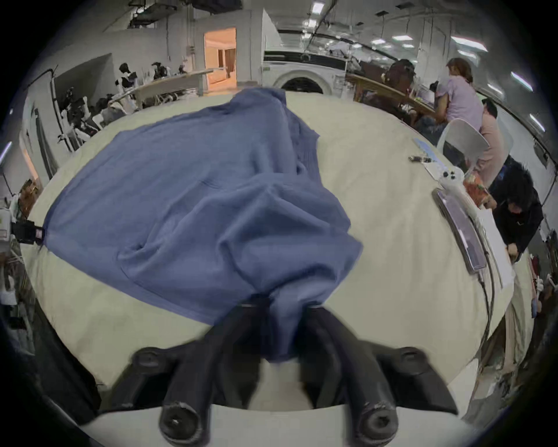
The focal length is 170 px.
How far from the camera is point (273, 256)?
0.373 ft

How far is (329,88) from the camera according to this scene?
891mm

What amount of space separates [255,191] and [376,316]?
0.471ft

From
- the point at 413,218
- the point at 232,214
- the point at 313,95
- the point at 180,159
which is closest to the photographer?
the point at 232,214

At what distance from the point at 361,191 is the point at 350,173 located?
0.123 ft

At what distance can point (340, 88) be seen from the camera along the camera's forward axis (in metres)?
0.874

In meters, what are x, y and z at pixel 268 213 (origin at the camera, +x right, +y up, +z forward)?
(-0.008, 0.008, 0.125)

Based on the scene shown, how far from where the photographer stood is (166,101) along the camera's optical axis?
1.855m

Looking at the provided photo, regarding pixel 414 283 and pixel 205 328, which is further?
pixel 414 283

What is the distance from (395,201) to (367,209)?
58mm

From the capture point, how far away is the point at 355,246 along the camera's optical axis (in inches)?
4.99

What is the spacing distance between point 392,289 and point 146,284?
203 millimetres

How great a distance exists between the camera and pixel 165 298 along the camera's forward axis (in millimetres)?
97

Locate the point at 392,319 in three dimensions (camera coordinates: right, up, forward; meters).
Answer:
(0.092, -0.078, 0.099)

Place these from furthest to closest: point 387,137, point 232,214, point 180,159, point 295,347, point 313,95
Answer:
1. point 313,95
2. point 387,137
3. point 180,159
4. point 232,214
5. point 295,347

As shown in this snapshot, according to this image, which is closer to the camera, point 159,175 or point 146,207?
point 146,207

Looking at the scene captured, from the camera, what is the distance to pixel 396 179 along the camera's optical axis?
0.216 m

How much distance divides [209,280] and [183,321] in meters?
0.041

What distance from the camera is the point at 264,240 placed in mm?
124

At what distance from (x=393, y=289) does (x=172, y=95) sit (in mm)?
3383

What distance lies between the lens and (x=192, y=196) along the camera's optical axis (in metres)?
0.162

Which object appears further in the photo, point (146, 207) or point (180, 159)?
point (180, 159)

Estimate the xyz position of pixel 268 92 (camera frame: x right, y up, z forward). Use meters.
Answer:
(-0.027, 0.331, 0.334)
